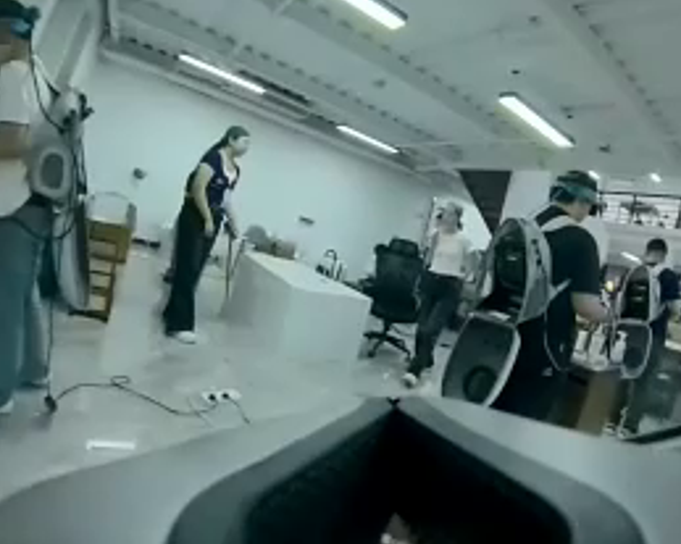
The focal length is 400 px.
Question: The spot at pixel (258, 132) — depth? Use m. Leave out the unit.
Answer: 4.32

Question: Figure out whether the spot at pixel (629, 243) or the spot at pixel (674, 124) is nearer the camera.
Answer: spot at pixel (674, 124)

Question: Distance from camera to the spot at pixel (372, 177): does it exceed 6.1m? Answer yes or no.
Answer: No.

